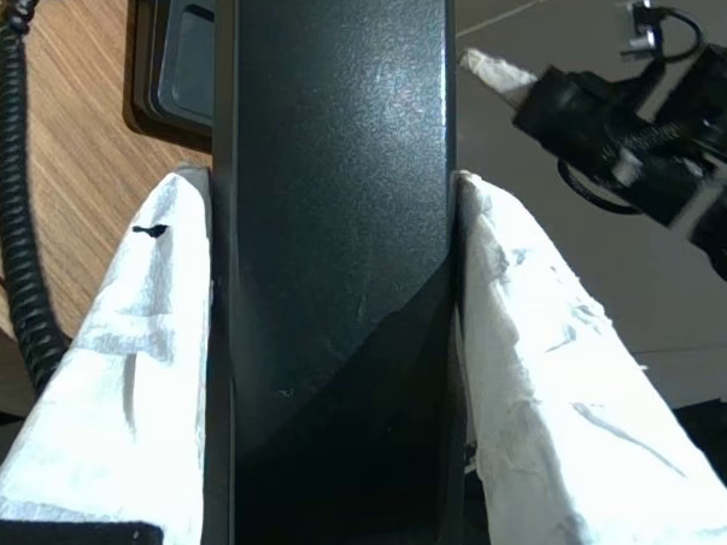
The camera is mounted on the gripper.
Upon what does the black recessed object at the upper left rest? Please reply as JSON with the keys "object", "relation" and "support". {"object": "black recessed object", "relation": "on", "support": "brown wood-grain surface"}
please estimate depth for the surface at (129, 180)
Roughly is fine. Approx. 40 centimetres
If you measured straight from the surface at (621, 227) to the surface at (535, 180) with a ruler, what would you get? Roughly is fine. Approx. 14 centimetres
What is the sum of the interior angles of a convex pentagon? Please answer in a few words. 540 degrees
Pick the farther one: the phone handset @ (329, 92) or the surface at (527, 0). The surface at (527, 0)
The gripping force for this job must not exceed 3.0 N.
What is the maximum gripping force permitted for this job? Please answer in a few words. 3.0 N
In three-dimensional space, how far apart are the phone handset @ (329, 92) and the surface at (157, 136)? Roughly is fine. Approx. 34 centimetres
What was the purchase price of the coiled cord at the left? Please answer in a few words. The photo cannot show that.
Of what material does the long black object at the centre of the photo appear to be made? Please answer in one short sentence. It appears to be made of plastic.
